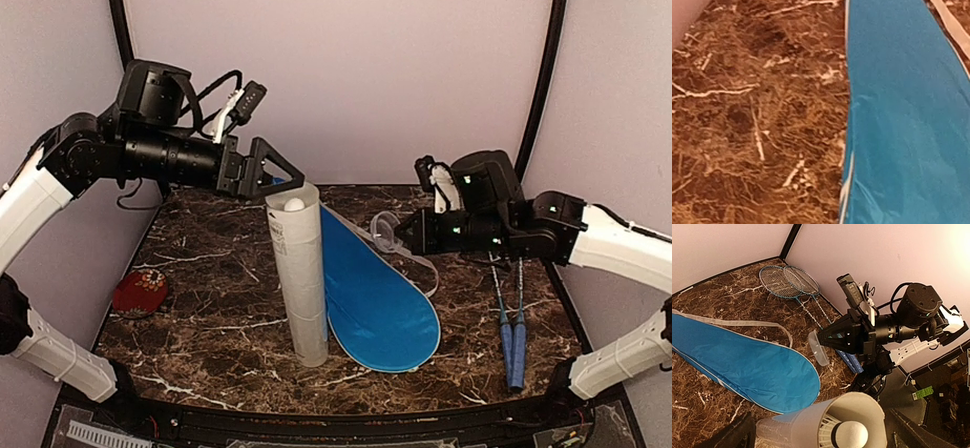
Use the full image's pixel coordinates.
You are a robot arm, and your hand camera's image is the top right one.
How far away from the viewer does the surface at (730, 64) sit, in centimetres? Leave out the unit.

62.2

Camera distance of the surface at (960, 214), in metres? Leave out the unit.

0.323

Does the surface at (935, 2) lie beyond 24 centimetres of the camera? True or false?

True.

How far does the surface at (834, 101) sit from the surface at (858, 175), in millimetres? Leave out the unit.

132

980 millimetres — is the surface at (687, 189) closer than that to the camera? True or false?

True.

